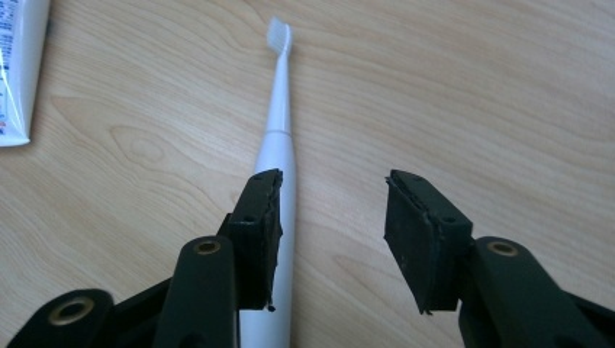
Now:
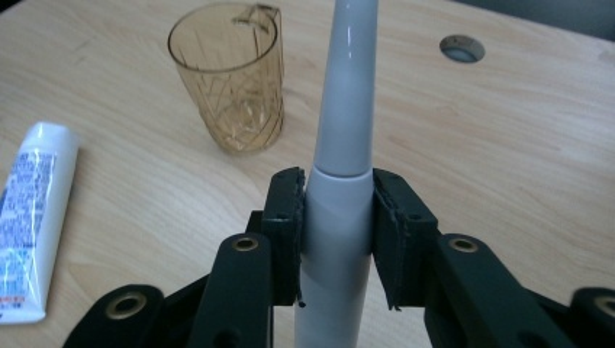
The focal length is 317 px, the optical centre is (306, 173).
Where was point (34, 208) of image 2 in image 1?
[1, 26]
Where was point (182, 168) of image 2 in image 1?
[172, 1]
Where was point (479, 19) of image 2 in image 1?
out of view
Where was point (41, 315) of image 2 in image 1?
[25, 141]
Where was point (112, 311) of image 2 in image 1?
on the gripper
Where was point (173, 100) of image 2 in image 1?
out of view
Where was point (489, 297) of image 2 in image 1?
on the gripper
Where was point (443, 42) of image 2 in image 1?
out of view
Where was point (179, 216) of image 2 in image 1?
[169, 49]
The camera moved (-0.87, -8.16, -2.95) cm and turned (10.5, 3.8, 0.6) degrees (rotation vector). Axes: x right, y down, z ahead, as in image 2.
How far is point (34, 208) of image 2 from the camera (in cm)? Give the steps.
Match in image 1: (1, 26)
Lens distortion: small
Without the rotation = (1, 26) rotated by (-10.5, -3.8, -0.6) degrees = (-21, 88)
Parallax in y = 88 − 208 = -120 px
Pixels from centre = 88 − 173 = -85 px
Depth = (focal length × move down − pixels from centre × move ahead) ÷ parallax = (317 × (-8.16) − (-85) × (-2.95)) ÷ (-120) = (-2586.72 − 250.75) ÷ (-120) = -2837.47 ÷ (-120) = 23.6 cm
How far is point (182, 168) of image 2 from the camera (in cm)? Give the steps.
Match in image 1: (172, 1)
Lens distortion: small
Without the rotation = (172, 1) rotated by (-10.5, -3.8, -0.6) degrees = (157, 68)
Parallax in y = 68 − 168 = -100 px
Pixels from centre = 68 − 173 = -105 px
Depth = (focal length × move down − pixels from centre × move ahead) ÷ parallax = (317 × (-8.16) − (-105) × (-2.95)) ÷ (-100) = (-2586.72 − 309.75) ÷ (-100) = -2896.47 ÷ (-100) = 29.0 cm
